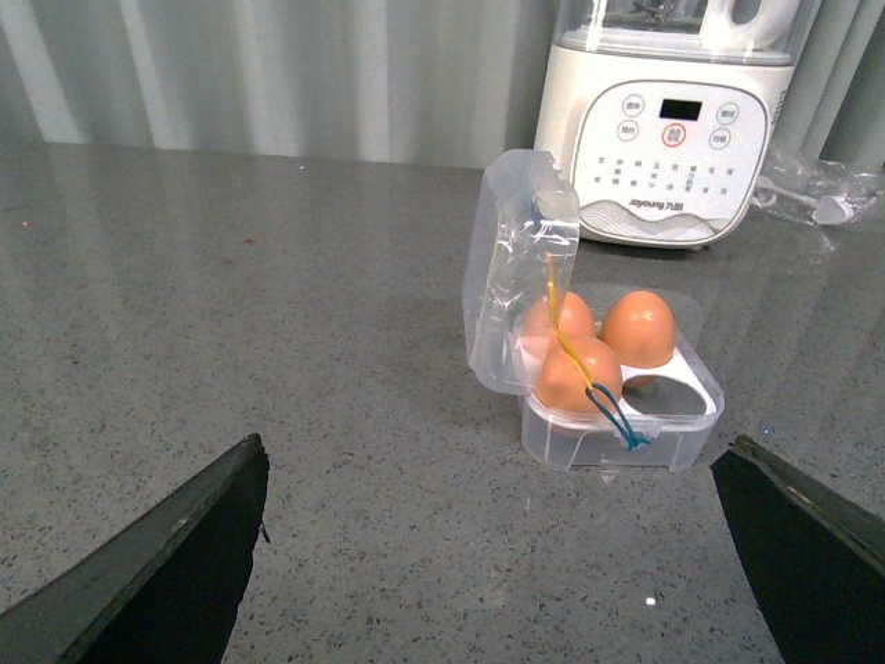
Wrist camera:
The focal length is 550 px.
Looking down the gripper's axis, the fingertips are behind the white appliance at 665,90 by 397 mm.
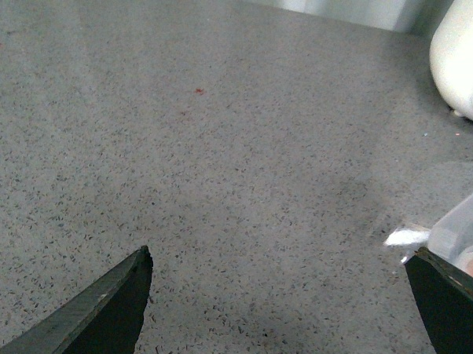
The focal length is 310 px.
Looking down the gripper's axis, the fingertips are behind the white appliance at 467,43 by 266 mm.
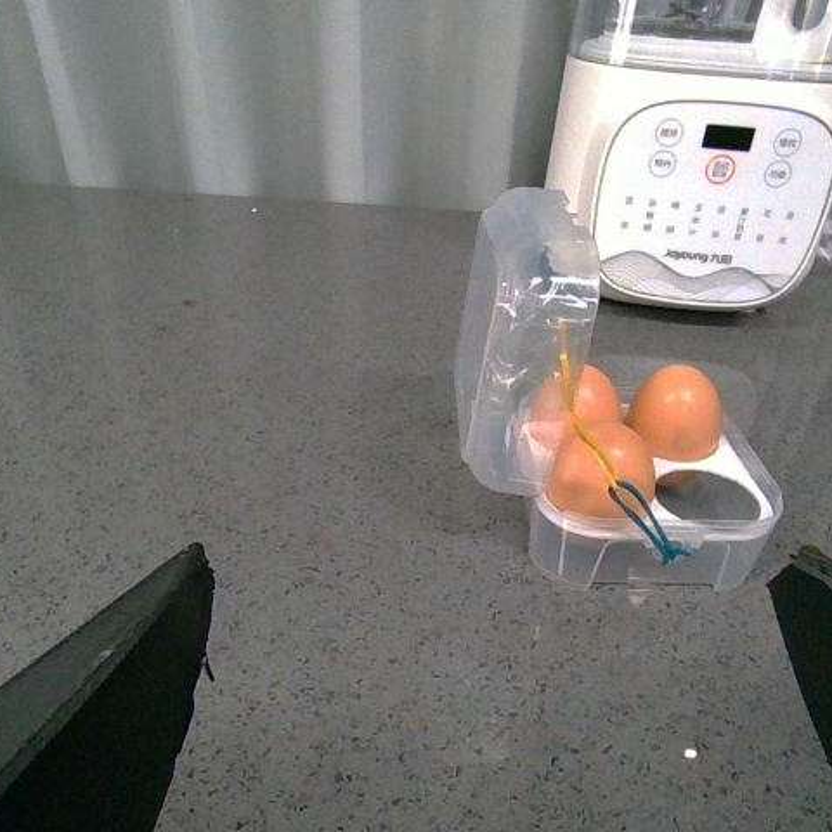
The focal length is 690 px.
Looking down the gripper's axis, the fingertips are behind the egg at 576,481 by 138 mm.
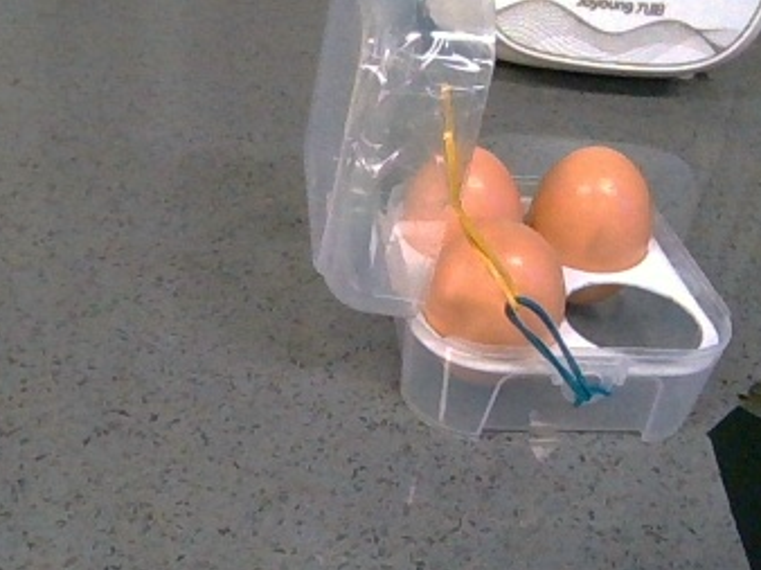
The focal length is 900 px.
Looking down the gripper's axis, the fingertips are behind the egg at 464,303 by 137 mm.
